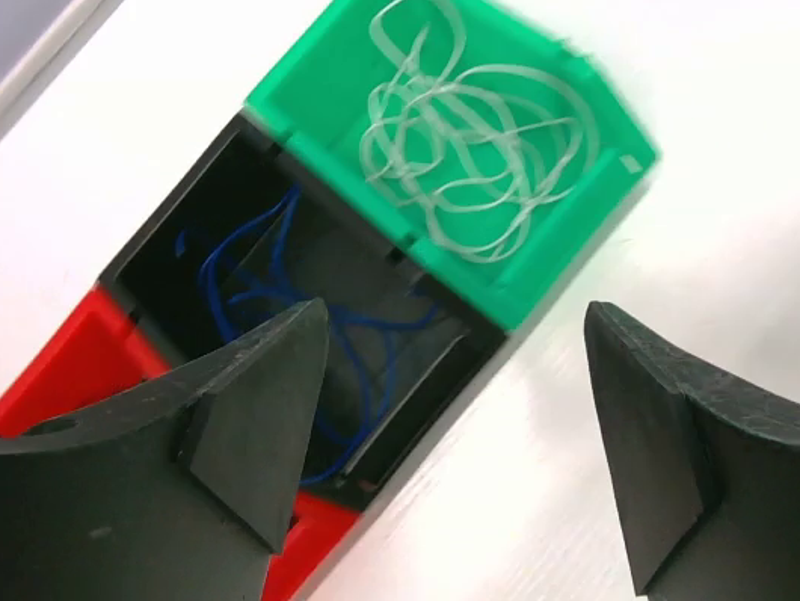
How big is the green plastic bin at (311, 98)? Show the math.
Actual span ≈ 18.0 cm
Edge pixels: (326, 10), (589, 237)
Span in the image = √((589 - 326)² + (237 - 10)²) = 347 px
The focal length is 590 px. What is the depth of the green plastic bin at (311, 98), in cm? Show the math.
Depth = focal length · actual span / span in the image = 590 · 18.0 / 347 = 30.6 cm
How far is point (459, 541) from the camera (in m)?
0.311
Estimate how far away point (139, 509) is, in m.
0.067
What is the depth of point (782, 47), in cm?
32.4
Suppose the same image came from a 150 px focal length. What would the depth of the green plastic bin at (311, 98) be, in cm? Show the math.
Depth = focal length · actual span / span in the image = 150 · 18.0 / 347 = 7.8 cm
